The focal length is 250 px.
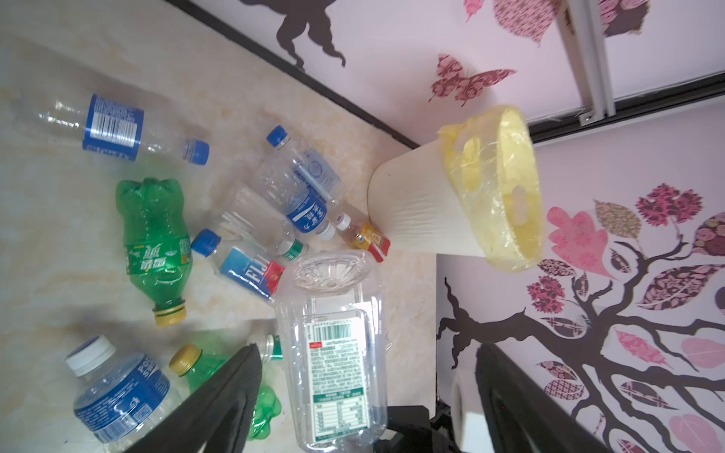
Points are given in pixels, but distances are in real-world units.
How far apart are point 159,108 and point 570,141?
866 millimetres

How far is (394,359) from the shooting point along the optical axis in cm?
61.6

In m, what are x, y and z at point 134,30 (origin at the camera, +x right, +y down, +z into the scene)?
(-0.305, -0.226, 0.330)

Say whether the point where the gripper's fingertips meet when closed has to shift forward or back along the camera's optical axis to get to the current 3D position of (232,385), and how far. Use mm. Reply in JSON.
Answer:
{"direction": "back", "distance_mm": 18}

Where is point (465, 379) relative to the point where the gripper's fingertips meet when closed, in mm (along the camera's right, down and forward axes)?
(66, 50, 73)

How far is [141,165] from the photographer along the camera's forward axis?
32.3 cm

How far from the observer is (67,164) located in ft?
0.920

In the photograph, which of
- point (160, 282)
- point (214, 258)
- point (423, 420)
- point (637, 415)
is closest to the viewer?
point (423, 420)

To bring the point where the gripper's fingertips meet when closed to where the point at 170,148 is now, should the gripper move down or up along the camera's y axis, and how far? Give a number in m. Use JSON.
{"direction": "up", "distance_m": 0.130}

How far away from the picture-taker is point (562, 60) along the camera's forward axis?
0.495 metres

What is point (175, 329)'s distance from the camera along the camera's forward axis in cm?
33.2

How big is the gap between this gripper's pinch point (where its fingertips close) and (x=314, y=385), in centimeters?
5.9

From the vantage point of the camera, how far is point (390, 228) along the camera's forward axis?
566mm

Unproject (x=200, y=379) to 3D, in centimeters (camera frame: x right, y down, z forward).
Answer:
(-20.5, 18.8, 31.1)

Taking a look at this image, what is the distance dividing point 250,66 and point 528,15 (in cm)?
47.1

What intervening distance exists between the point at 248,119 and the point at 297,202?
158 millimetres

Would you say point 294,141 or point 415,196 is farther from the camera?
point 415,196

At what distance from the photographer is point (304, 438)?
5.64 inches

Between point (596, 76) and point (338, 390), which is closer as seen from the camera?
point (338, 390)

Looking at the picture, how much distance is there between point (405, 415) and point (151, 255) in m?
0.298

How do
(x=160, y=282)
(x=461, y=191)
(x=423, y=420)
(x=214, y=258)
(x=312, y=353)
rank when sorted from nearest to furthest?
(x=312, y=353)
(x=423, y=420)
(x=160, y=282)
(x=214, y=258)
(x=461, y=191)

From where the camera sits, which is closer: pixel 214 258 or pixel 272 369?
pixel 214 258

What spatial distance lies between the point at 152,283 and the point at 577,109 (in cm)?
89.2

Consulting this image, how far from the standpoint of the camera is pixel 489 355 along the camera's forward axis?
88 mm

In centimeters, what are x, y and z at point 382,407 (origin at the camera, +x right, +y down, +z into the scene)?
(0.9, 10.6, 15.1)

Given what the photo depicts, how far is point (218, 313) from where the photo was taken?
0.368 m

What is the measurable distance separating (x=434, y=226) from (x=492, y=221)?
11.1cm
